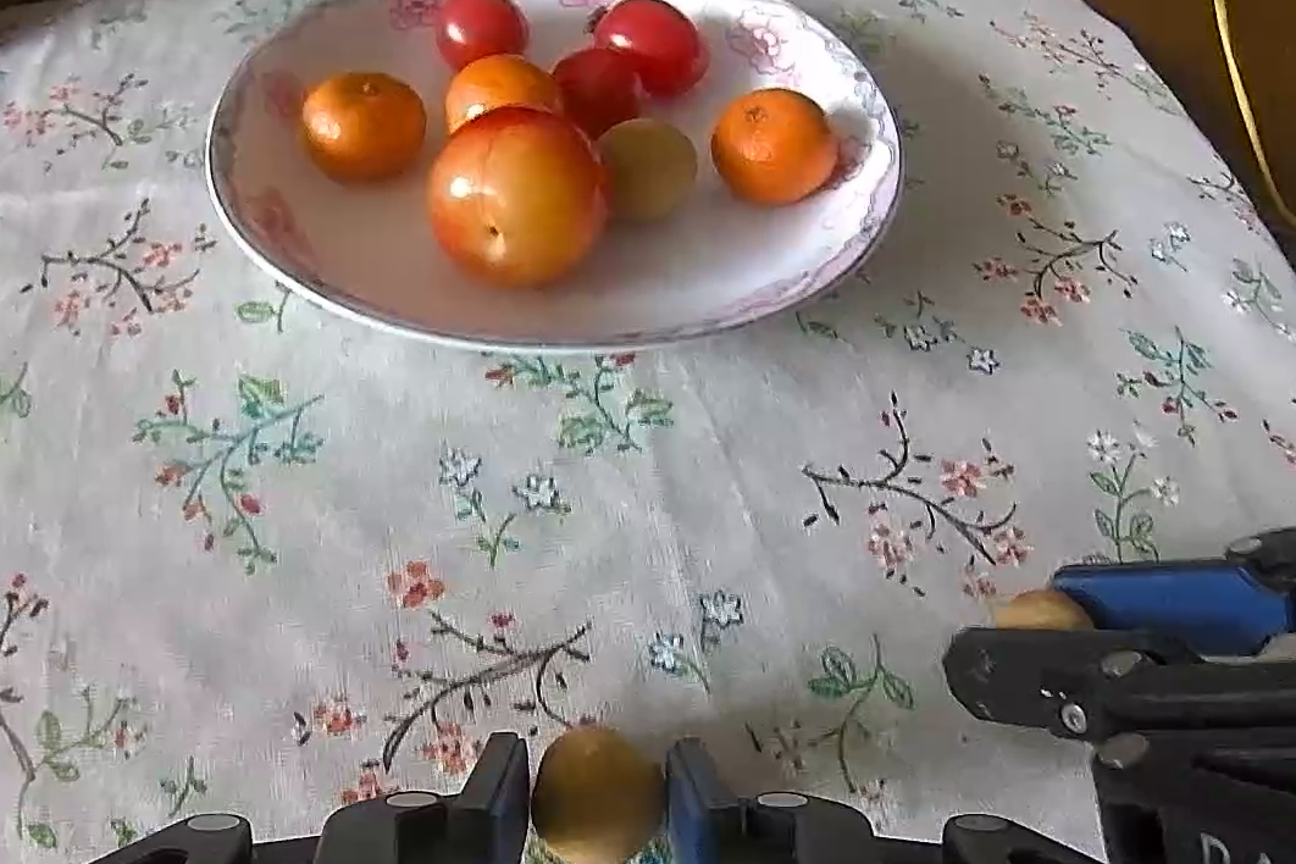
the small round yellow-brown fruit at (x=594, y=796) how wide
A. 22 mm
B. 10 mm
A. 22 mm
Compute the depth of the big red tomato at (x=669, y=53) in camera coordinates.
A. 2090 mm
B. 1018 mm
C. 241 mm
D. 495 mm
C. 241 mm
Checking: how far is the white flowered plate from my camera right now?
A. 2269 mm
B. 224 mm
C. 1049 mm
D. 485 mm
B. 224 mm
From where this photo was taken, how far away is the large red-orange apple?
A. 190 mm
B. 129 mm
A. 190 mm
